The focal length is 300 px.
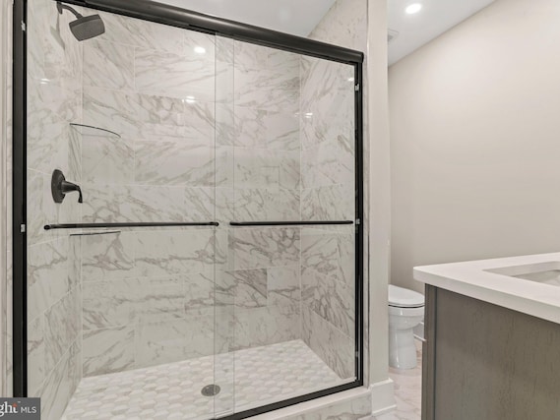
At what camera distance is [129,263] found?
200 centimetres

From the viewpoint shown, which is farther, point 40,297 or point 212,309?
point 212,309

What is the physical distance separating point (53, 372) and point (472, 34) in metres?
3.32

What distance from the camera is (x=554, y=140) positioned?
5.69 ft

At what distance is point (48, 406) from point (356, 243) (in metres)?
1.63

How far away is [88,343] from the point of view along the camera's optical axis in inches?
74.0

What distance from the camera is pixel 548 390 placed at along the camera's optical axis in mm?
691

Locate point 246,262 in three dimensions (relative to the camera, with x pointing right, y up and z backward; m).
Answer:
(-0.24, -0.37, -2.14)

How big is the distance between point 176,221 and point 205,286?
0.50 m

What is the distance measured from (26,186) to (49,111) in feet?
1.60

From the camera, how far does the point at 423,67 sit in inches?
102

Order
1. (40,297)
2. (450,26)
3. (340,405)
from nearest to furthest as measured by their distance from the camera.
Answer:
(40,297) → (340,405) → (450,26)

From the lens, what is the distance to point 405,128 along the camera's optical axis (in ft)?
9.21

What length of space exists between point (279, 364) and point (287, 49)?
6.30 feet

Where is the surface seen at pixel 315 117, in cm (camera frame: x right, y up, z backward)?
(25, 65, -210)

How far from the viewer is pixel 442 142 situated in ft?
8.00

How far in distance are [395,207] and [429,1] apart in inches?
66.7

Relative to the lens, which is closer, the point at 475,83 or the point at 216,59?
the point at 216,59

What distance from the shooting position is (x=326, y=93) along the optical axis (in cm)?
198

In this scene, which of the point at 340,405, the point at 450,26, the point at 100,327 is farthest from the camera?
the point at 450,26

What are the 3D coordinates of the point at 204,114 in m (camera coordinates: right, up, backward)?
(-0.54, 0.69, -2.16)

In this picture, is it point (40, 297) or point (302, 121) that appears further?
point (302, 121)

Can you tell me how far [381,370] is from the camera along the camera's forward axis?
5.44ft
